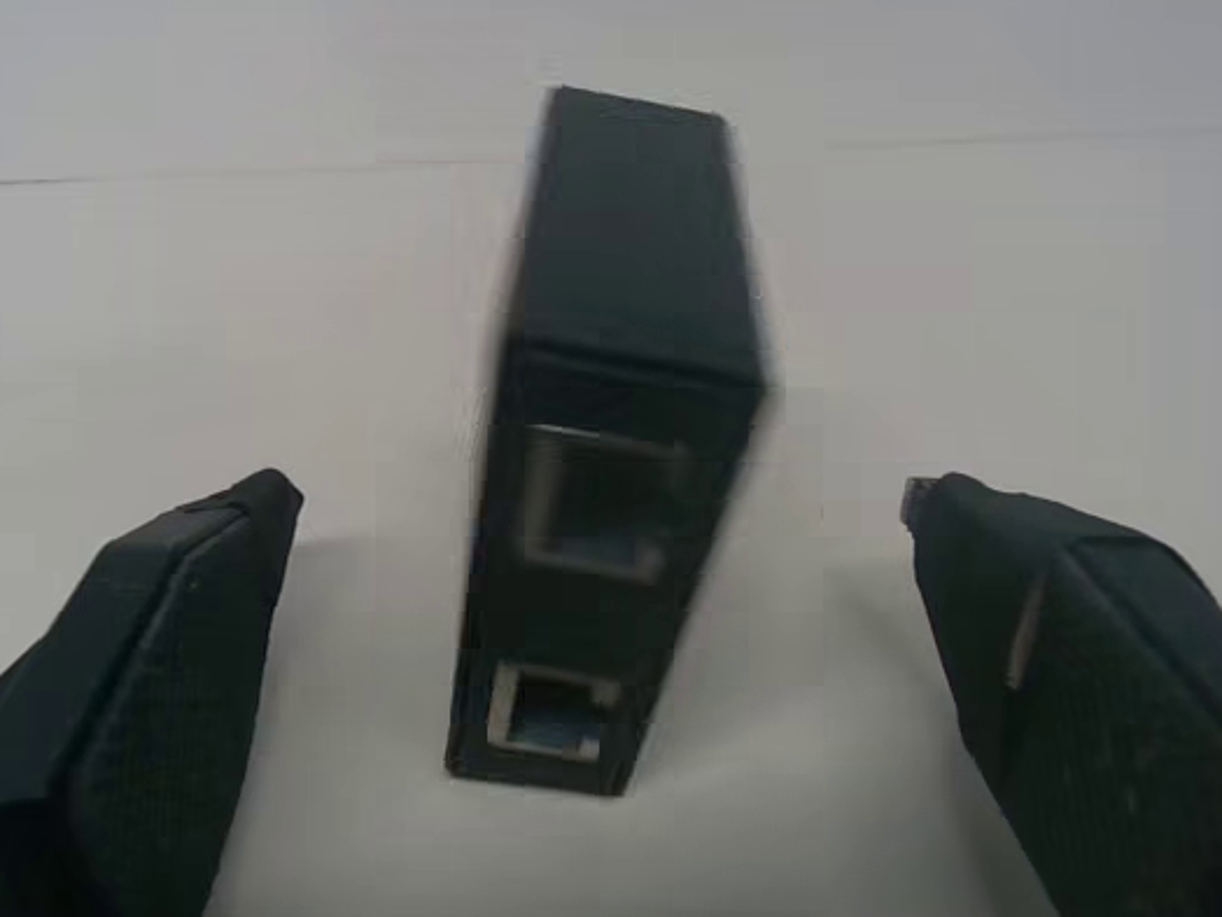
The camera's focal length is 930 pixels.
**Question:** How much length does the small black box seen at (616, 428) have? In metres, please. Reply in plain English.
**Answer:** Roughly 0.073 metres.

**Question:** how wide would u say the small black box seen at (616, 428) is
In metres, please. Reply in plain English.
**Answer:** I'd put it at 0.020 metres.

